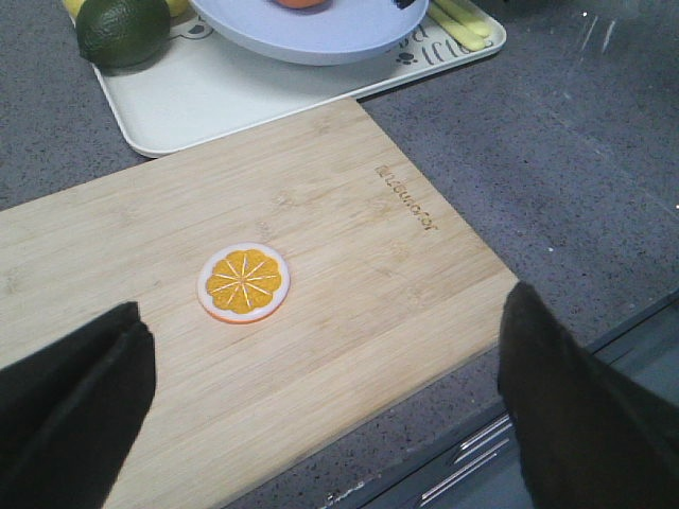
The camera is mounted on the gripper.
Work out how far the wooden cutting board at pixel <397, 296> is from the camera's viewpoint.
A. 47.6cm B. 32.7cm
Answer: B. 32.7cm
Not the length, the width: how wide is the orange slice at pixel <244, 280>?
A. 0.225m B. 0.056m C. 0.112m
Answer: B. 0.056m
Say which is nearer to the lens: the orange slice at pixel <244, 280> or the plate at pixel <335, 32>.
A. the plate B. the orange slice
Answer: B. the orange slice
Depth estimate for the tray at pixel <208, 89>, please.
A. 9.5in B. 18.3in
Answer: B. 18.3in
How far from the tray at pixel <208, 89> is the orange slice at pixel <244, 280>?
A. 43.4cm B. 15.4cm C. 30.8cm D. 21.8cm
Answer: D. 21.8cm
